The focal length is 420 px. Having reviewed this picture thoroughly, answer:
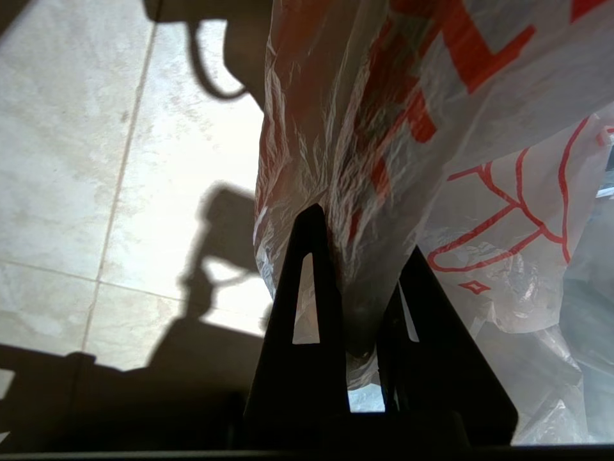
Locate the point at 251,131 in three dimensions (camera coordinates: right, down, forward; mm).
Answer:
(-49, -87, 370)

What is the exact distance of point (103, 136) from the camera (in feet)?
1.169

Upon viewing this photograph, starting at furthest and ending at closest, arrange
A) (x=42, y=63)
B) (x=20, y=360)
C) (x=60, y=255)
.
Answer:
(x=20, y=360) → (x=60, y=255) → (x=42, y=63)

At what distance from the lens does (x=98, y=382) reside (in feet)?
1.812

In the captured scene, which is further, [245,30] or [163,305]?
[163,305]

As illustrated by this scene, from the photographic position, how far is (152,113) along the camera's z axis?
34.9cm

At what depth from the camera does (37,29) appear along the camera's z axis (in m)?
0.304

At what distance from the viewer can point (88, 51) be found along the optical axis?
1.038 ft

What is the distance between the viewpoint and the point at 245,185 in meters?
0.401

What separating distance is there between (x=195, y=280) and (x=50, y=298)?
159 millimetres

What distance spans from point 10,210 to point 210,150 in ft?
0.648

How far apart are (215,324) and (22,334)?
0.732ft

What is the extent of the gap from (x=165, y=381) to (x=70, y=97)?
38.5 centimetres

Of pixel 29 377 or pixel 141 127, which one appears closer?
pixel 141 127

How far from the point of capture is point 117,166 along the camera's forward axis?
0.374m

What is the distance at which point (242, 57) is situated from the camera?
33.1cm

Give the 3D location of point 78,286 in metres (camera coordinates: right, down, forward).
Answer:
(-0.248, 0.060, 0.453)

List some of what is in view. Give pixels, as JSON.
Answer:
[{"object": "new bag", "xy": [359, 161]}]
